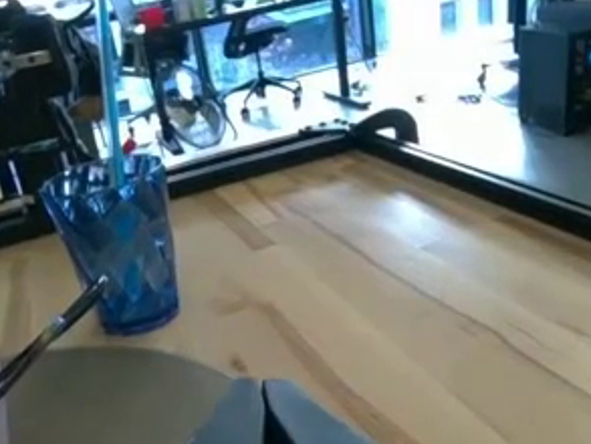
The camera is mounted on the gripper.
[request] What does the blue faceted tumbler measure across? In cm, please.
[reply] 7.2
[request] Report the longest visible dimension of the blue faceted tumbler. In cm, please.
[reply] 12.7
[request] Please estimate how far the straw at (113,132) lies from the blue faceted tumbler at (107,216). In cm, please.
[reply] 6.9
